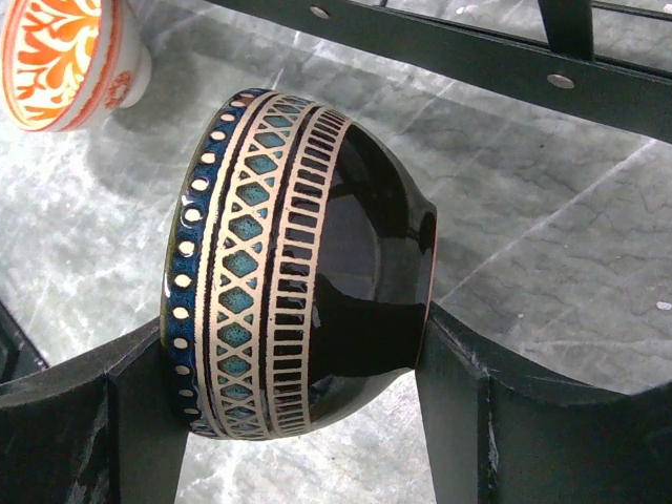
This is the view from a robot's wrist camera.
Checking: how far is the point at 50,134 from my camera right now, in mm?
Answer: Approximately 373 millimetres
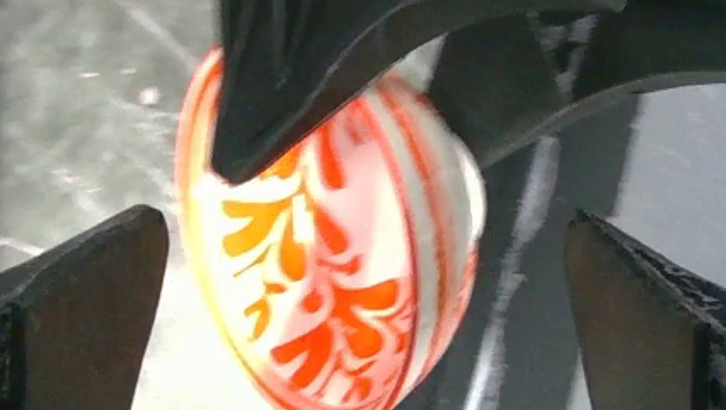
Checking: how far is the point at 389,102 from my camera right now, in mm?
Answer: Approximately 173 millimetres
